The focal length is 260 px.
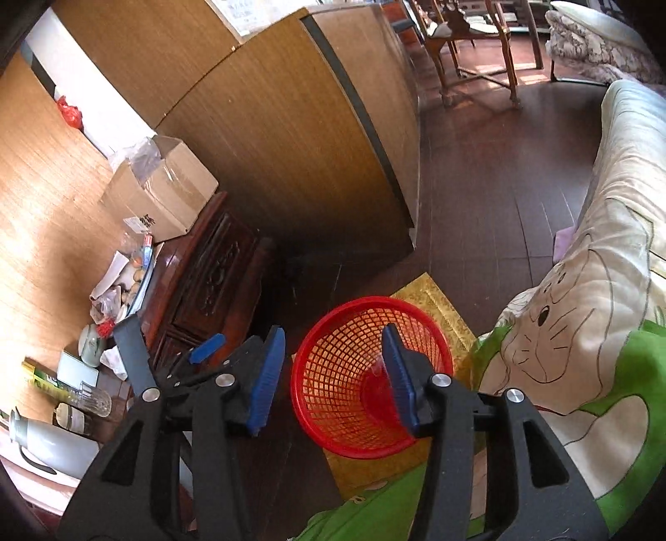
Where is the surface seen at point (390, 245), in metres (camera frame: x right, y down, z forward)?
(0.170, -0.066, 0.764)

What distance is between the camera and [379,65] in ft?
1.884

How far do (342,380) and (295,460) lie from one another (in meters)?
0.406

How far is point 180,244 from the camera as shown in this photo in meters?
0.601

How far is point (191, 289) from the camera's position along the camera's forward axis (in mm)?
563

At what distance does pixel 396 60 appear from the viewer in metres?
0.817

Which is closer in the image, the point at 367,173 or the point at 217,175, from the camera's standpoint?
the point at 367,173

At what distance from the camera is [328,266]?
35.68 inches

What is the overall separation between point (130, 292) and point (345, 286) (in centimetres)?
68.4

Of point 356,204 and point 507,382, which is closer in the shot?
point 507,382

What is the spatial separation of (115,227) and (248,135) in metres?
0.666

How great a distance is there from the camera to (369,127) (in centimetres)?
47.2

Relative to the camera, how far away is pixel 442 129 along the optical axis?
103.8 centimetres

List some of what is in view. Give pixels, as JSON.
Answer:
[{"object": "cartoon cat blanket", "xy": [583, 346]}]

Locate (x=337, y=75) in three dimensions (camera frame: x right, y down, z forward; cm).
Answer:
(0.6, -35.8, 38.0)

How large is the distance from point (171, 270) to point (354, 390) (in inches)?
20.08

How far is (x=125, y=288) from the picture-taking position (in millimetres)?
593

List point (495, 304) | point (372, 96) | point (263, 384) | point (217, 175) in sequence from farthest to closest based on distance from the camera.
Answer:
point (217, 175) → point (495, 304) → point (372, 96) → point (263, 384)
